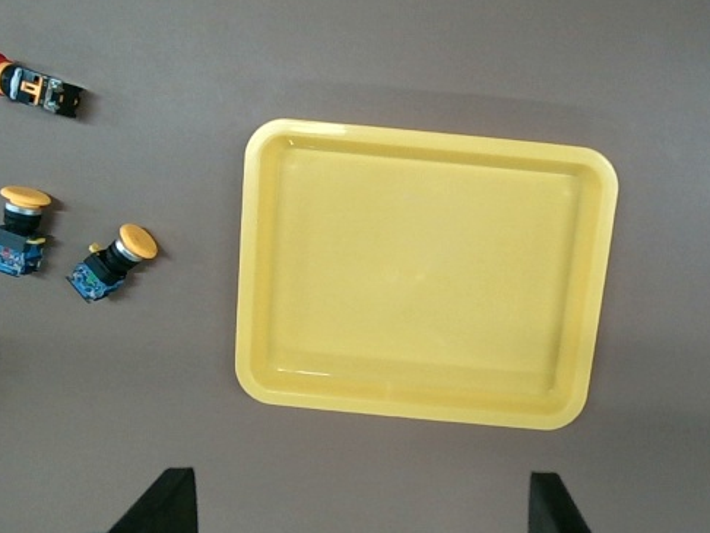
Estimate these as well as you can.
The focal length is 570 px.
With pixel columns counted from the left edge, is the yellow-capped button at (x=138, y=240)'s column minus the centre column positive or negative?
negative
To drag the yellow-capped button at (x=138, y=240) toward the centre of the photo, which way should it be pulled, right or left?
right
